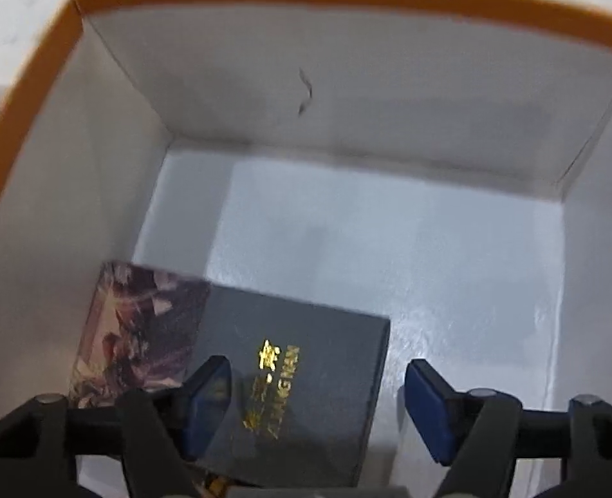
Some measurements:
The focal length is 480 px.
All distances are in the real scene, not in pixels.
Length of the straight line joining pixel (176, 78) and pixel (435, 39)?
11.0 centimetres
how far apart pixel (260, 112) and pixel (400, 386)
13.1 centimetres
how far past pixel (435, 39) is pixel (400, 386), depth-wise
3.9 centimetres
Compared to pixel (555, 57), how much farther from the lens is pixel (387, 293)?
6.0 centimetres
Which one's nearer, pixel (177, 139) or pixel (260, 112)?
Pixel (260, 112)
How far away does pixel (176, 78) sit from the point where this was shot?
19.5 centimetres
